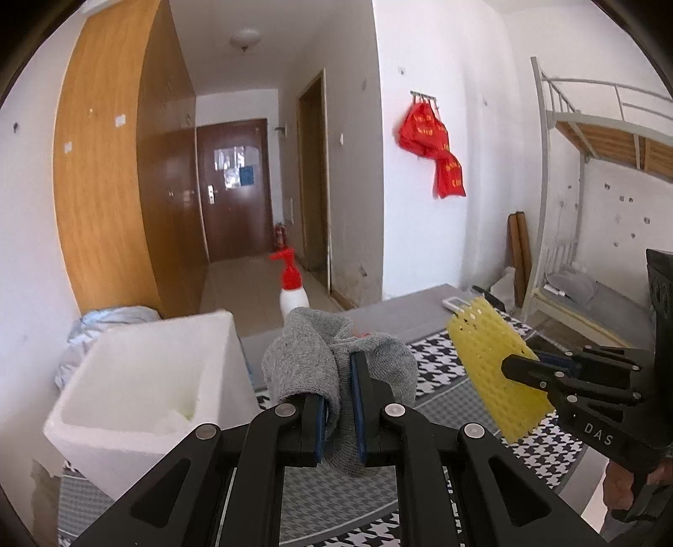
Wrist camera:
| pixel (x=453, y=90) observed depth | 1209 mm |
| pixel (x=155, y=170) observed depth | 1150 mm |
| pixel (x=387, y=225) observed depth | 1409 mm |
